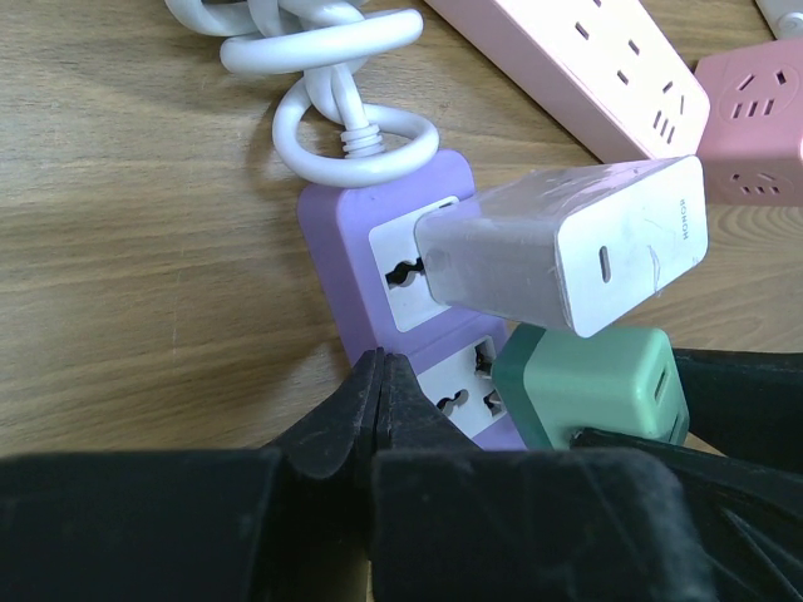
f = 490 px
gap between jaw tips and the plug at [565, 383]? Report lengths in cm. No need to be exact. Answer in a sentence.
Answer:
I'd put it at 5 cm.
